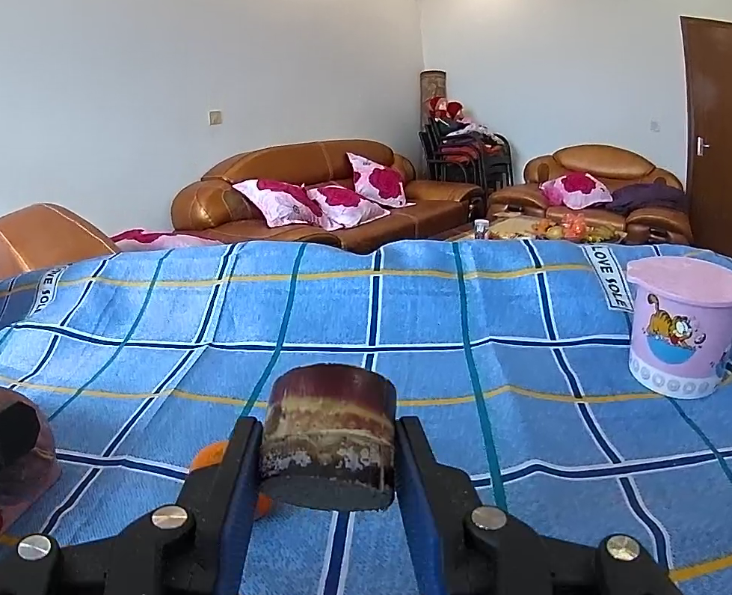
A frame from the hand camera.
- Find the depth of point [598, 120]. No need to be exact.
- 342 centimeters
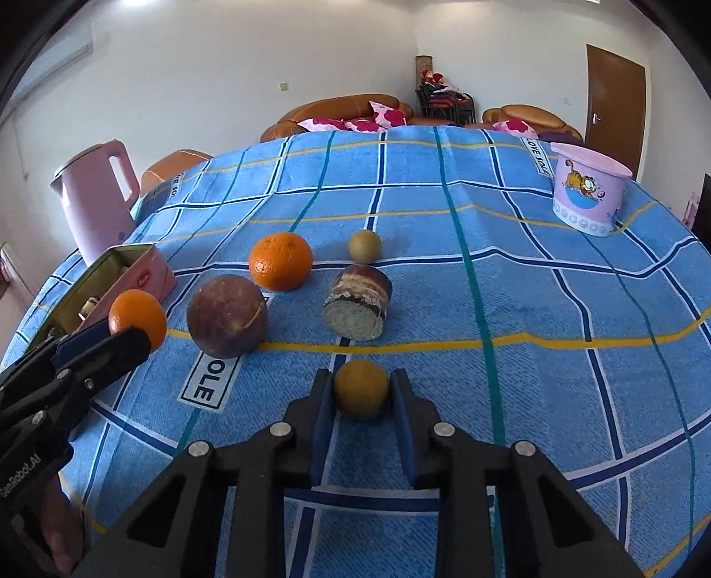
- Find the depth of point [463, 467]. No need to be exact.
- 6 centimeters
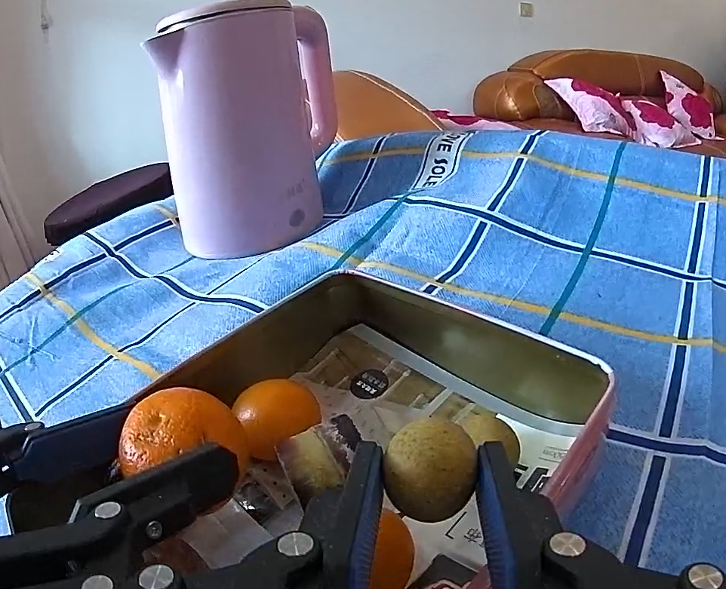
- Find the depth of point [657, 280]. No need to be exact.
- 26 centimeters
